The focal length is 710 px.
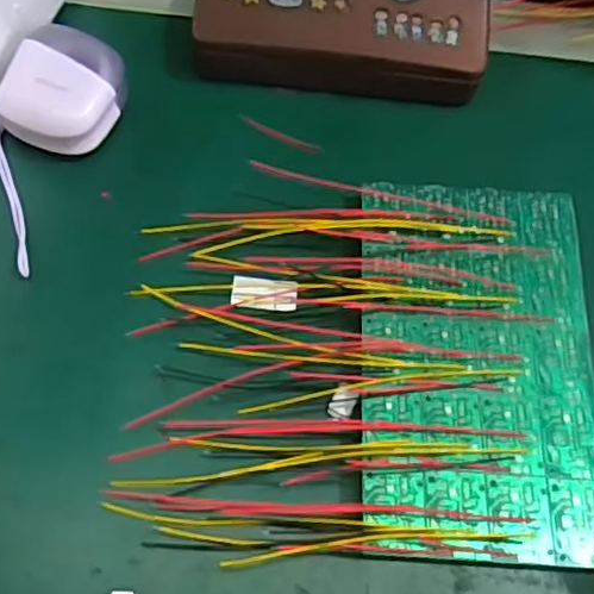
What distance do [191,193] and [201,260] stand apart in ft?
0.14

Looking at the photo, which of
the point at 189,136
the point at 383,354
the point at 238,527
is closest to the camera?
the point at 238,527

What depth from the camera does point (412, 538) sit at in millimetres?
282

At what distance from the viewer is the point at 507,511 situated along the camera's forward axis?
11.45 inches

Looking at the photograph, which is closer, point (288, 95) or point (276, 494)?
point (276, 494)

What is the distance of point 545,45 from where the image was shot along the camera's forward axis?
415 millimetres

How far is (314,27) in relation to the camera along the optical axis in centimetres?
37.1

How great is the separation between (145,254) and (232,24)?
0.13 meters

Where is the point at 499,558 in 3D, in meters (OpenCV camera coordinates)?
(0.080, 0.104, 0.282)

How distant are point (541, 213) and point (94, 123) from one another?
222 mm

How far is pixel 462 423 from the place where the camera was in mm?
305

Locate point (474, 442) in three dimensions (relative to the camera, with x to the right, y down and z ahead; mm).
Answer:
(75, 61, 302)

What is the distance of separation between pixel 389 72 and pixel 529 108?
85 mm

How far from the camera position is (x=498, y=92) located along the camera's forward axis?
40.3 cm

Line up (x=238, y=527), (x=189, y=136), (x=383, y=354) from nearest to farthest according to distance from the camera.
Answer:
(x=238, y=527)
(x=383, y=354)
(x=189, y=136)

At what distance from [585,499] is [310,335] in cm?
13.3

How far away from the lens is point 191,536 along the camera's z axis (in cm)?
28.2

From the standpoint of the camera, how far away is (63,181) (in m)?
0.35

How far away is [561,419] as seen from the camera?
31.0cm

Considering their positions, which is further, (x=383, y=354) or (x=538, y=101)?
(x=538, y=101)

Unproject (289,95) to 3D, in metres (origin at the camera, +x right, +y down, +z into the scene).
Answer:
(-0.004, -0.109, 0.389)

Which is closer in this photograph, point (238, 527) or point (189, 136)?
point (238, 527)

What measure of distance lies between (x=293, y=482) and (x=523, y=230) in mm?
164
